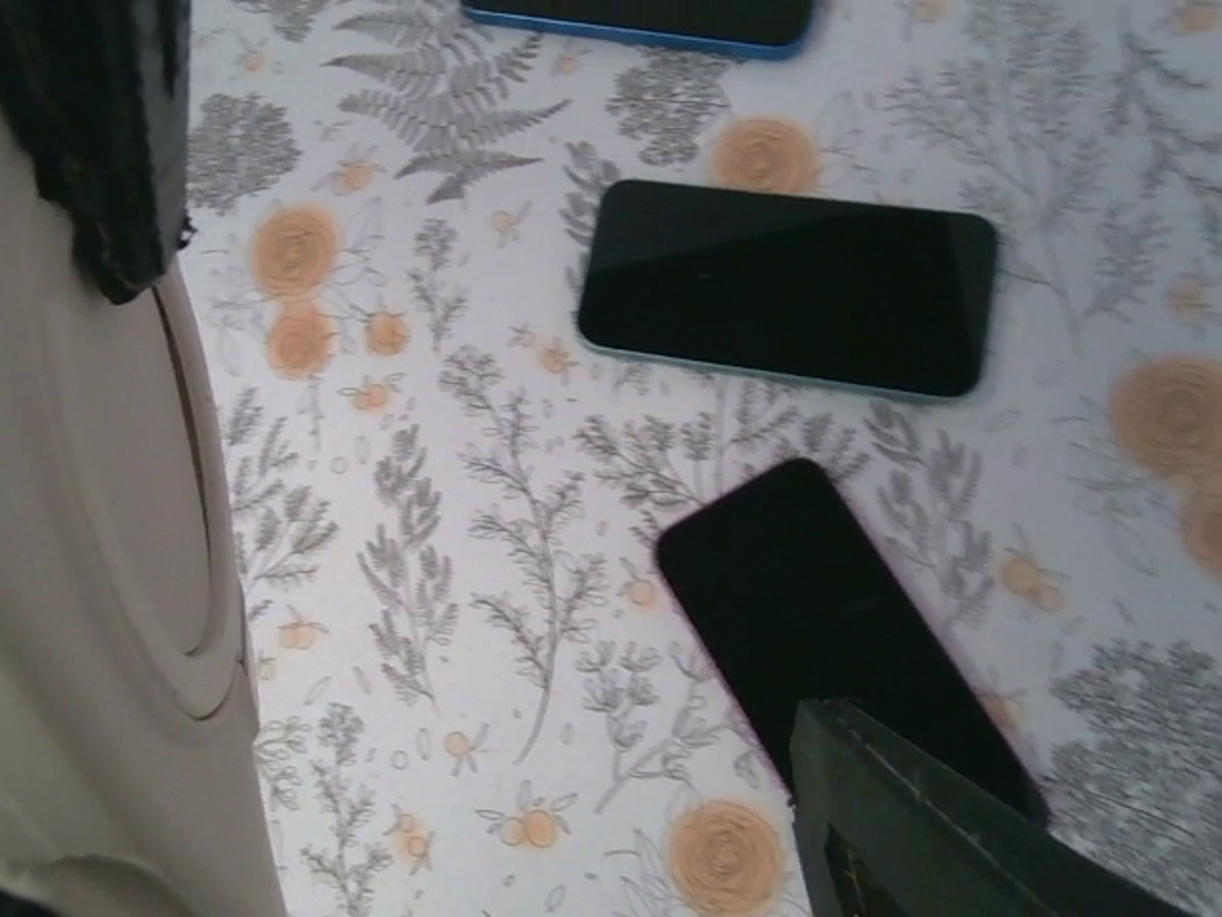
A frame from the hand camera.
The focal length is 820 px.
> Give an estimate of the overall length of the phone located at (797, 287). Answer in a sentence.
Based on the photo, the length of the phone located at (797, 287) is estimated at 5.7 inches.
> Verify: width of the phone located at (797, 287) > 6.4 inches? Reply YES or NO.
NO.
